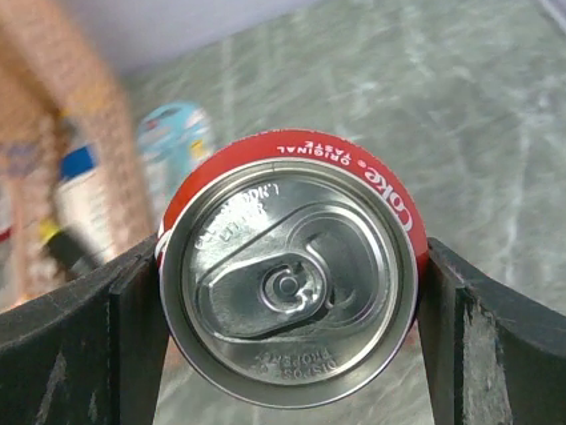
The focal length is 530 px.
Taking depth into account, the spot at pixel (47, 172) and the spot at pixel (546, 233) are 48 cm apart.
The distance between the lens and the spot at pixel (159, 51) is 60 cm.
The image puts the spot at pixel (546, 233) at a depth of 44 cm.
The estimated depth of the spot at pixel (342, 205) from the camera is 11 cm.
